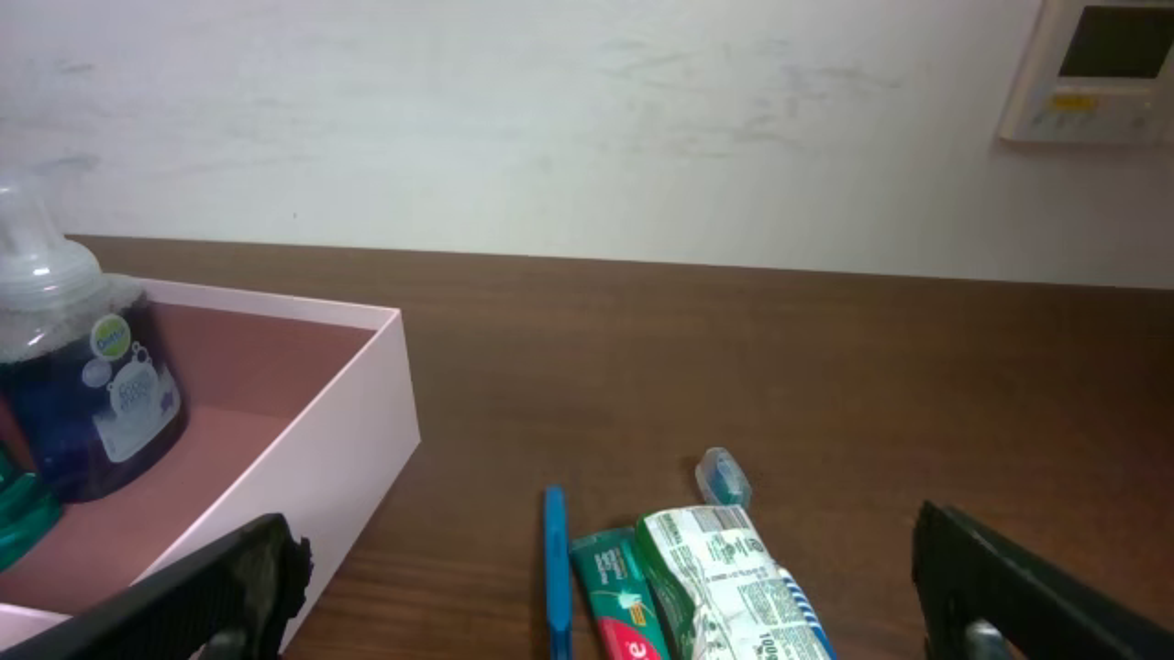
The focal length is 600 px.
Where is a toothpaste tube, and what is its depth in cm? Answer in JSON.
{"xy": [609, 574], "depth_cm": 27.2}
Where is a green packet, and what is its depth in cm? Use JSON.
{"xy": [740, 615], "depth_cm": 23.5}
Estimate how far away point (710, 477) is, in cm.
32.9
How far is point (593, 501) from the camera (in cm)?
33.0
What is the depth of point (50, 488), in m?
0.302
